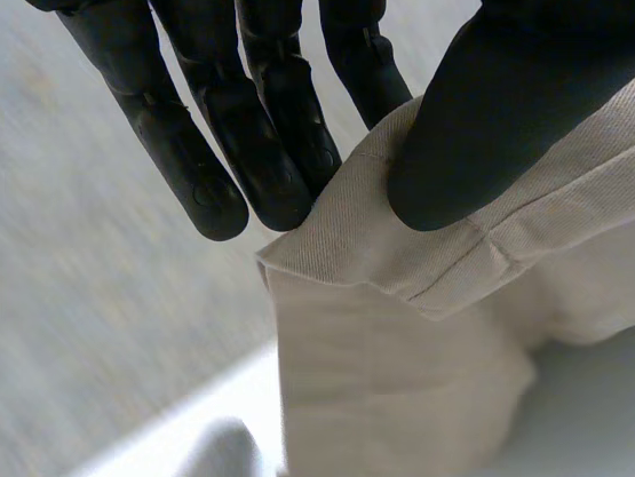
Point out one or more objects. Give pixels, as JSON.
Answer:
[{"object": "shorts", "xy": [427, 333]}]

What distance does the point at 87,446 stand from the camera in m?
0.543

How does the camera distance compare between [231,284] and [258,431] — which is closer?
[258,431]

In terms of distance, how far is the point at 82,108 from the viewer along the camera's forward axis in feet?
1.677

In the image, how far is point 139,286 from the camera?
54.6 cm

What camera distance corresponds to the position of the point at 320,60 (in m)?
0.595

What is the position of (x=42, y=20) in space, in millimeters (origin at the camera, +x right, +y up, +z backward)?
(-297, 237, -491)

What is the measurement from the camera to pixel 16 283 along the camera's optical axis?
1.661 feet

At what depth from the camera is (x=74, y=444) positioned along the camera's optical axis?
0.539 metres

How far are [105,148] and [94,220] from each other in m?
0.084

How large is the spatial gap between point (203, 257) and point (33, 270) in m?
0.183

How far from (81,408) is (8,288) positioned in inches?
6.36

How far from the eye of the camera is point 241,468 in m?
0.348

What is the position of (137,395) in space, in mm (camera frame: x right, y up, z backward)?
(-218, -191, -555)

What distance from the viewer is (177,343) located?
565 millimetres

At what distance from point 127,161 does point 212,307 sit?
203 millimetres
